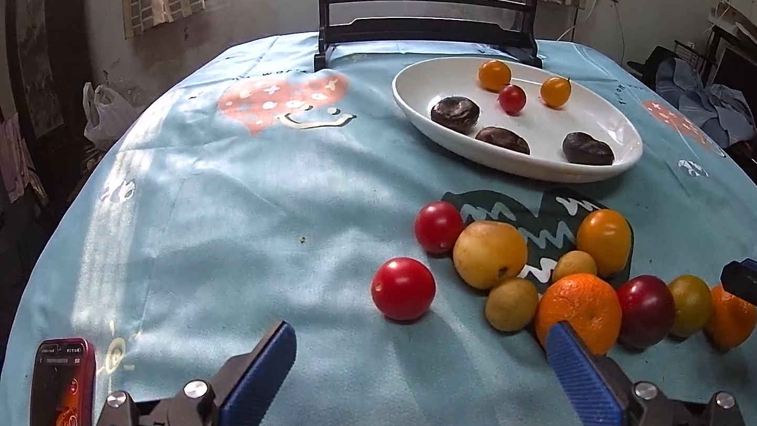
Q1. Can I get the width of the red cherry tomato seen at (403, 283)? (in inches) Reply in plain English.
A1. In reality, the red cherry tomato seen at (403, 283) is 1.2 in wide.

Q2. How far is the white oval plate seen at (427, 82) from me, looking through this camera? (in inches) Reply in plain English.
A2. From the lens, the white oval plate seen at (427, 82) is about 13.1 in away.

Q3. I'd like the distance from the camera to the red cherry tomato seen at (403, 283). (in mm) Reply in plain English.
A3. The red cherry tomato seen at (403, 283) is at a depth of 145 mm.

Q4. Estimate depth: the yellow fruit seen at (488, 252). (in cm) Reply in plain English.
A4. The camera is separated from the yellow fruit seen at (488, 252) by 15.9 cm.

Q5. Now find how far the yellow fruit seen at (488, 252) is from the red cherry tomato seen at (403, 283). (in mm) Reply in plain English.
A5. From the red cherry tomato seen at (403, 283) to the yellow fruit seen at (488, 252) it is 46 mm.

